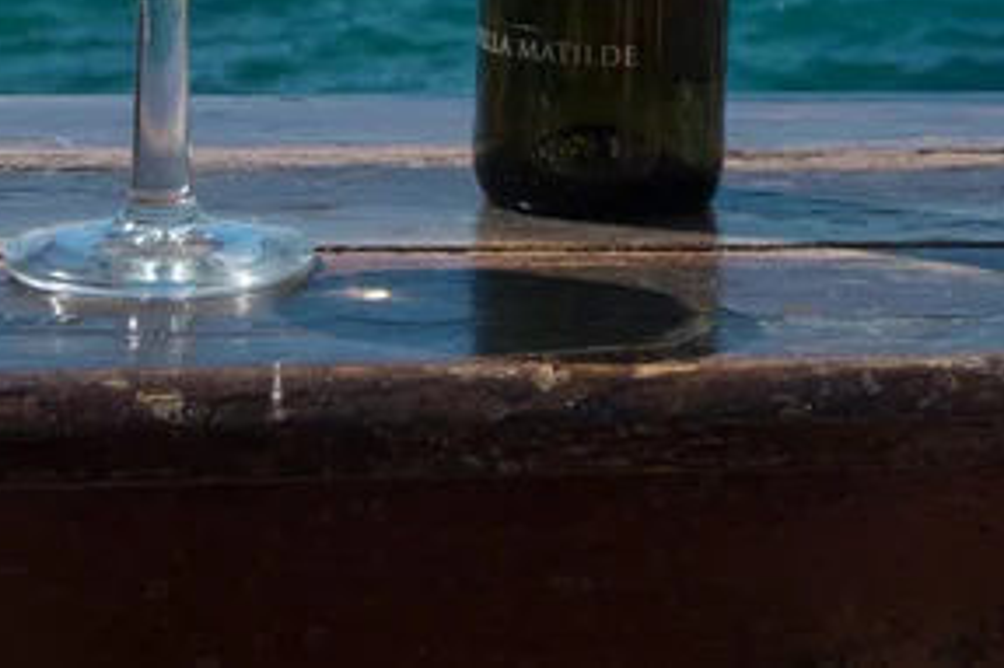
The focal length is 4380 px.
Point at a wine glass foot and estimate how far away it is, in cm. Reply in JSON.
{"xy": [159, 260], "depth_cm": 97.6}
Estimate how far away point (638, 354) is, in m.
0.921
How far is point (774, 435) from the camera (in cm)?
90.8
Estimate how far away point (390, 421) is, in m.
0.898
